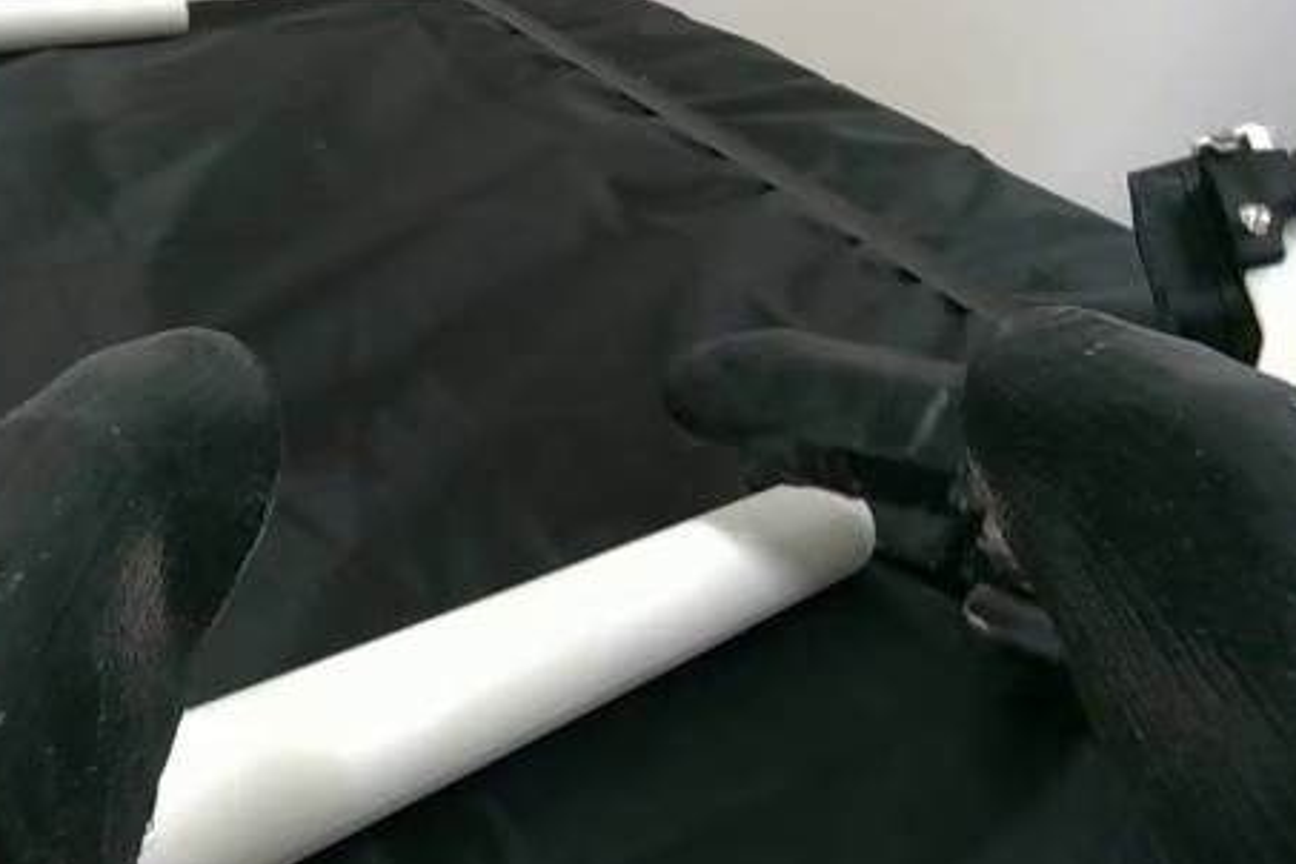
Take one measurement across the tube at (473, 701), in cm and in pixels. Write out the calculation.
Real span ~ 2.9 cm
Edge pixels: (432, 621), (500, 754)
Apparent span = sqrt((500 - 432)**2 + (754 - 621)**2) = 149 px
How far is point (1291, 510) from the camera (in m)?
0.07
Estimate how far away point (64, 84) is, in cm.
54.6
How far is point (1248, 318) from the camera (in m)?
0.22
